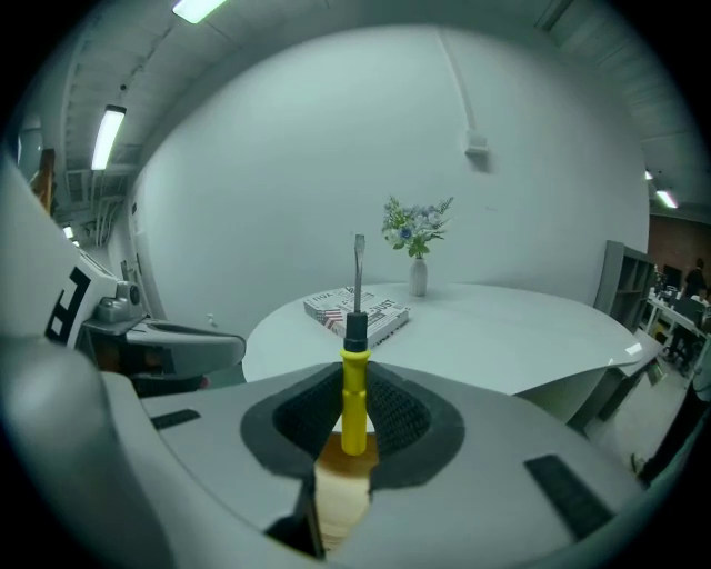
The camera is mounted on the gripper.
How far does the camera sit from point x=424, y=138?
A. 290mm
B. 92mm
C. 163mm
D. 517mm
D.
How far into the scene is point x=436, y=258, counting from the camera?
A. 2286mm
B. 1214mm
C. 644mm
C.
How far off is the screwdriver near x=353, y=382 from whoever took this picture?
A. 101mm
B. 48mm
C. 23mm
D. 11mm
A.
